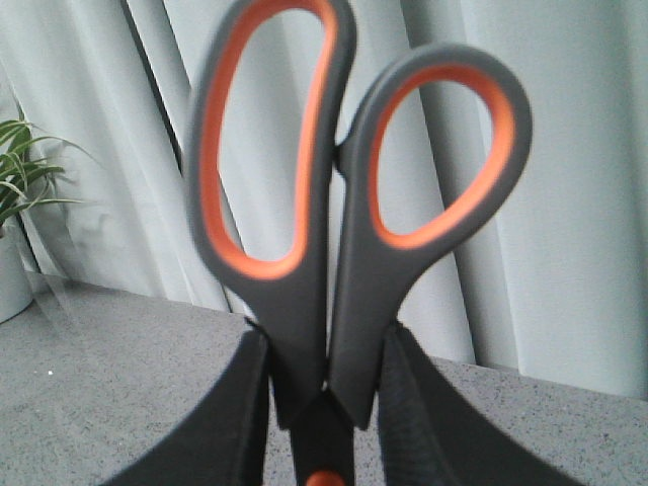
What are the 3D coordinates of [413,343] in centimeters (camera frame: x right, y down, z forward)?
(1.8, 2.3, 10.4)

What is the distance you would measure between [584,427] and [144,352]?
490mm

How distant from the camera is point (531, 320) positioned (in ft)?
1.377

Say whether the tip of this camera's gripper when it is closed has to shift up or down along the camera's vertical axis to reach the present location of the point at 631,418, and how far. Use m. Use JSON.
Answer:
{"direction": "down", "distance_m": 0.104}

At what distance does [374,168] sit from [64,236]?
0.911 meters

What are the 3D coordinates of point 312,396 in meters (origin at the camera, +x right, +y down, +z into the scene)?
(-0.003, 0.036, 0.108)

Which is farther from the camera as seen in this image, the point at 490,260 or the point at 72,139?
the point at 72,139

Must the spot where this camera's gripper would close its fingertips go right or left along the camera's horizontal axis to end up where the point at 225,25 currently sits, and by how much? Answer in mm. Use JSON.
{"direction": "left", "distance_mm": 21}

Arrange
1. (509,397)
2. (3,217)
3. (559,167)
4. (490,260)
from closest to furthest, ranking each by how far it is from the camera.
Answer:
(559,167), (509,397), (490,260), (3,217)

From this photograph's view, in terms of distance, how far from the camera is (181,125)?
56.6 centimetres

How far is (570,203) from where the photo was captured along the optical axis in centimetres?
37.0

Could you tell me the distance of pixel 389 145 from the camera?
0.420 meters

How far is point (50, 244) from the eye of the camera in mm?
935

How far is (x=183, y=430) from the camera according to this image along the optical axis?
0.075 meters

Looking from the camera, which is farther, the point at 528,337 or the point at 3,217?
the point at 3,217

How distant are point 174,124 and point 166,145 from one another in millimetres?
57

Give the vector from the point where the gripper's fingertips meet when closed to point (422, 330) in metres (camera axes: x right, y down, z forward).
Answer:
(0.094, 0.065, 0.375)

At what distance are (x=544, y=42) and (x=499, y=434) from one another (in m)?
0.332

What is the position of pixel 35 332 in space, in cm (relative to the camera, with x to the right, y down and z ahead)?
(-44.5, 15.3, 76.4)

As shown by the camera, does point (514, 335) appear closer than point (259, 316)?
No

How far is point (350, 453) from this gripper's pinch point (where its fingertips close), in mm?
20

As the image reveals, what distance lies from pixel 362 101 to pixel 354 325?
0.047m

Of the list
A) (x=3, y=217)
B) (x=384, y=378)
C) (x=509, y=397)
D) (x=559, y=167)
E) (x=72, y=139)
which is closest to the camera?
(x=384, y=378)

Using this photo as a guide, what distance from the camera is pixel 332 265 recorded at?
0.120 m

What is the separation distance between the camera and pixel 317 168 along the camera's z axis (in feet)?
0.339

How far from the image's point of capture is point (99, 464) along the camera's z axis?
0.448 m

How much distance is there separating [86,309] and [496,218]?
67.9cm
